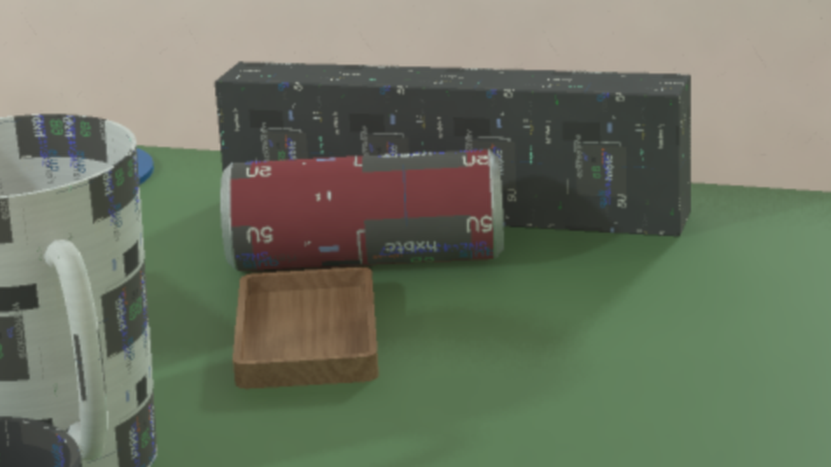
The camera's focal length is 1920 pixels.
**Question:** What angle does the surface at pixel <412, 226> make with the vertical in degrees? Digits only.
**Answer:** 1

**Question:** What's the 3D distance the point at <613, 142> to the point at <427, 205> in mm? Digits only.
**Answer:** 102

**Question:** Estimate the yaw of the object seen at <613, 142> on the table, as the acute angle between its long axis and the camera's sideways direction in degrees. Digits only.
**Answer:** 16

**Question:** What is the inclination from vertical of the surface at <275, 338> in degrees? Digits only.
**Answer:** 90

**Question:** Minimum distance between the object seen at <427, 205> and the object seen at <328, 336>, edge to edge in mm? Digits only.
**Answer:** 12

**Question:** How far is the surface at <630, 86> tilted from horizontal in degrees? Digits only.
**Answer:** 1

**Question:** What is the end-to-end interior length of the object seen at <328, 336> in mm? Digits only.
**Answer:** 92

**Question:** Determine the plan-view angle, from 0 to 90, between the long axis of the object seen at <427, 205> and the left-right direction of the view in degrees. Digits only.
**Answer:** 0

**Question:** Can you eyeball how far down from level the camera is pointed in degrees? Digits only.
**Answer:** 22

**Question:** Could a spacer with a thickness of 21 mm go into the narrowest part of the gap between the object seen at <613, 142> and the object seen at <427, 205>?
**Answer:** no

